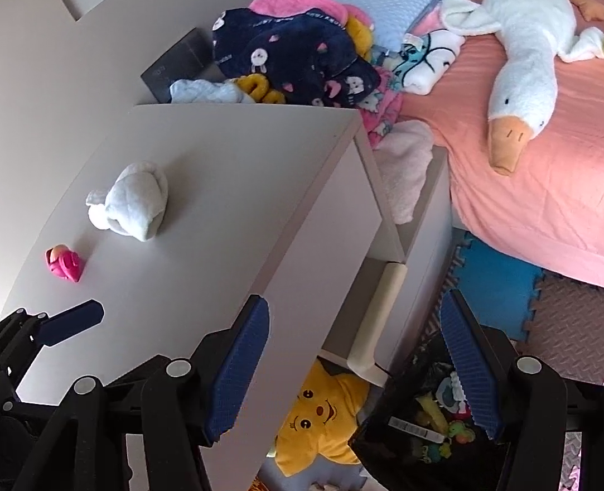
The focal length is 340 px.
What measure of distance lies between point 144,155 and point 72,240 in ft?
0.547

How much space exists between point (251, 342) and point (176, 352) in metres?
0.185

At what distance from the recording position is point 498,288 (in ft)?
2.828

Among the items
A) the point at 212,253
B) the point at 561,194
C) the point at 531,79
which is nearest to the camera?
the point at 212,253

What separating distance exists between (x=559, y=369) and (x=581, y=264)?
0.948 feet

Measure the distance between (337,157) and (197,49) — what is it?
54.2 centimetres

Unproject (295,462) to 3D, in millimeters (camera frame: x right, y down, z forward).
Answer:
(-37, 565, 763)

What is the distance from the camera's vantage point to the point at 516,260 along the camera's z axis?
87.5 centimetres

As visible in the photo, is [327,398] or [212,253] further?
[327,398]

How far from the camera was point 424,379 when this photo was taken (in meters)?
0.794

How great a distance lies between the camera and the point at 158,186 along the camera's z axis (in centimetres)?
32.9

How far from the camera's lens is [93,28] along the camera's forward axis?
0.446 metres

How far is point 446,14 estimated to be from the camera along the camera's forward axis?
675mm

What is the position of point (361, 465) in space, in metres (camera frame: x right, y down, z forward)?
(0.134, 0.600, 0.783)

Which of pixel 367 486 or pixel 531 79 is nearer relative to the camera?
pixel 531 79

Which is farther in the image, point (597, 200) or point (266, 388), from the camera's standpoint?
point (597, 200)

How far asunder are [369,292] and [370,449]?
1.338 feet

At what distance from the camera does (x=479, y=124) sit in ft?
1.931

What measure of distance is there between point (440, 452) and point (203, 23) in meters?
1.153

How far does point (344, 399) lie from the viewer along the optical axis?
0.846 m

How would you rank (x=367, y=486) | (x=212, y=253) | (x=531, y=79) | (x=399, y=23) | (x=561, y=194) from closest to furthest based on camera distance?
1. (x=212, y=253)
2. (x=531, y=79)
3. (x=561, y=194)
4. (x=399, y=23)
5. (x=367, y=486)

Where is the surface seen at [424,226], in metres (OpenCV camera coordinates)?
(0.234, -0.034, 0.629)

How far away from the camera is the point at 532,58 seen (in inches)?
19.61
